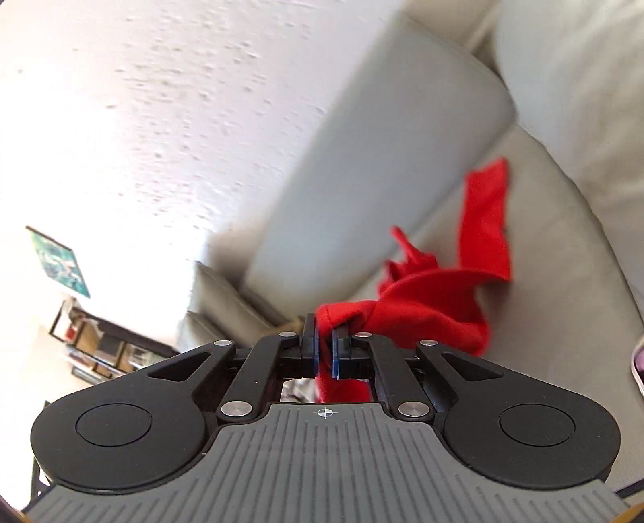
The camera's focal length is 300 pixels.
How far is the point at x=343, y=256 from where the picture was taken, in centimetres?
67.8 cm
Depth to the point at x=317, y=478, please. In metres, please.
0.039 m
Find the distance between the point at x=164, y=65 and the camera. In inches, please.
20.0 in
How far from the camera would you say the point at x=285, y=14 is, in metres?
0.438 m
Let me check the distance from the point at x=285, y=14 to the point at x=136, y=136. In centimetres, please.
50.7 cm
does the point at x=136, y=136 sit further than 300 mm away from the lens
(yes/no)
Yes
